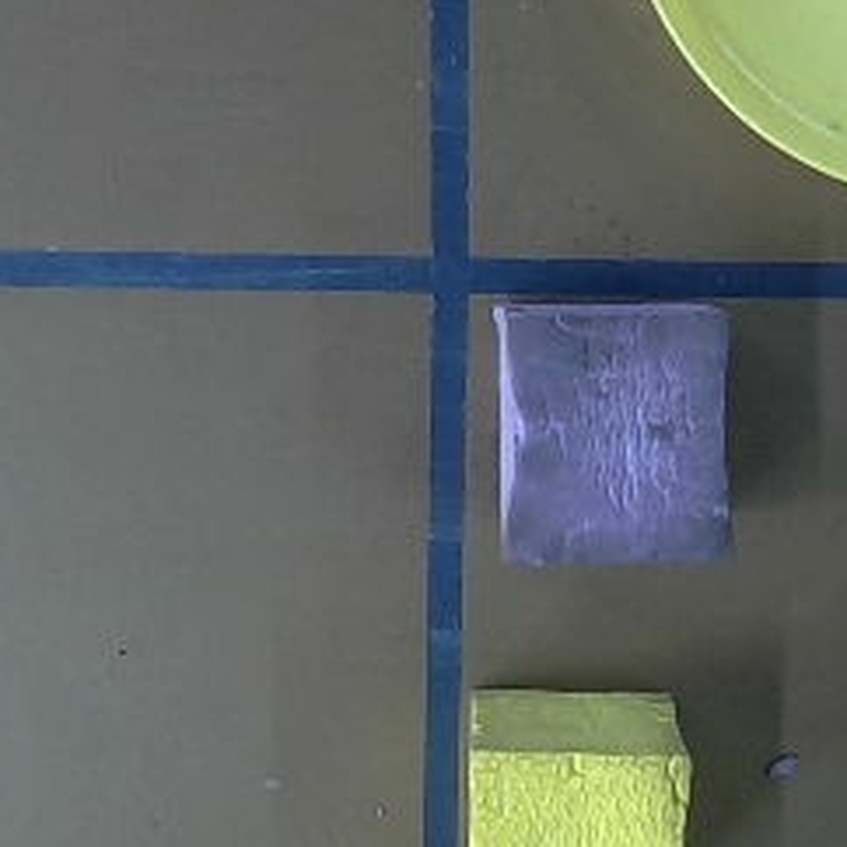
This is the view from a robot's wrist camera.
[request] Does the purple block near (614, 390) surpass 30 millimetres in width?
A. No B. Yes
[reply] B.
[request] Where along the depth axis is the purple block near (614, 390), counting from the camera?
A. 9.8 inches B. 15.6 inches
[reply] B.
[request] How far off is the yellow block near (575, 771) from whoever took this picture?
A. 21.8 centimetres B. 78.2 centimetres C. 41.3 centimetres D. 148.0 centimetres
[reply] C.
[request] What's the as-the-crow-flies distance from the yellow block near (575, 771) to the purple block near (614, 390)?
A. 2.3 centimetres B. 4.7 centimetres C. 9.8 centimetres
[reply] C.
